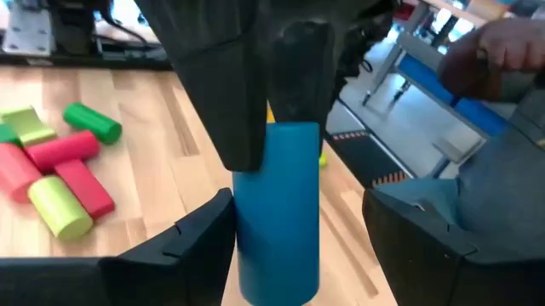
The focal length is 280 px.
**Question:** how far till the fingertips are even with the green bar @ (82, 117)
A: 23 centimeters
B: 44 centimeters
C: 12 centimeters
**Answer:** A

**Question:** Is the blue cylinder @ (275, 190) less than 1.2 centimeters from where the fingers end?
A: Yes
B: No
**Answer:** B

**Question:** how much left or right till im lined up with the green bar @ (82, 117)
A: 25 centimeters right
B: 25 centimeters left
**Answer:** B

